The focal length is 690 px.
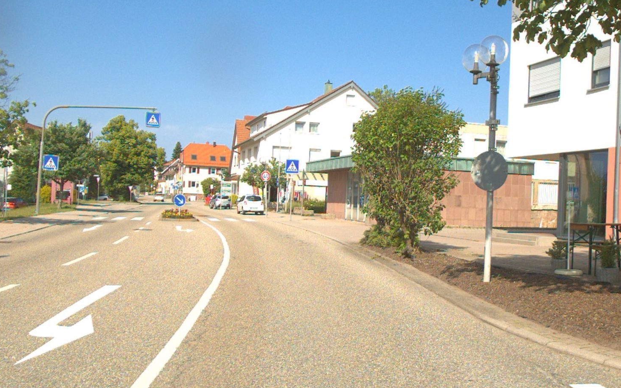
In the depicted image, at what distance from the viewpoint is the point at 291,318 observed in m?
8.27

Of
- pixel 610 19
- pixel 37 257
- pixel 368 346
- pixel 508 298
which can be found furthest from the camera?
pixel 37 257

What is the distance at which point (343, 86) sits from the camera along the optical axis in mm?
69834

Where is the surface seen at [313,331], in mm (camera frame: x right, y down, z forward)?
(30, 1424, 7480)

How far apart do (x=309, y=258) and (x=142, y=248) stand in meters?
4.70

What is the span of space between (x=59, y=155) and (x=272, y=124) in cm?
2596

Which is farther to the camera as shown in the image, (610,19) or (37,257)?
(37,257)

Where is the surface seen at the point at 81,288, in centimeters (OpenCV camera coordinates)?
(-341, 134, 1039)

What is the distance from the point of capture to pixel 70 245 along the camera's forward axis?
61.6 ft

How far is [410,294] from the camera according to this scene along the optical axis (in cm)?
1037

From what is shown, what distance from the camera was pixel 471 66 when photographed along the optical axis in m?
10.8

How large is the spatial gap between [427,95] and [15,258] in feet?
31.4

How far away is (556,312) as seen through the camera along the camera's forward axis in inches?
319

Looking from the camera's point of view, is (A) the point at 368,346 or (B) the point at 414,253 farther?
(B) the point at 414,253

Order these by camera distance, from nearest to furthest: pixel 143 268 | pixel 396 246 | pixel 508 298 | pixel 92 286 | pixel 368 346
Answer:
pixel 368 346, pixel 508 298, pixel 92 286, pixel 143 268, pixel 396 246

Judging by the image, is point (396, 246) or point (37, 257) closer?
point (37, 257)

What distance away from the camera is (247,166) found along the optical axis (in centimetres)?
7472

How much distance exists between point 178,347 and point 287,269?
6.66 meters

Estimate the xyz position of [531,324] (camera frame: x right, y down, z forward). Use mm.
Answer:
(2503, 1410, 7678)

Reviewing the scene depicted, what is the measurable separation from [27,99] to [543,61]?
19501 mm

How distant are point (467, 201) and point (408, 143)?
2049 cm

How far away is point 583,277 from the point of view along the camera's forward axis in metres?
10.2

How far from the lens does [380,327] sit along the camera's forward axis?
7842 millimetres
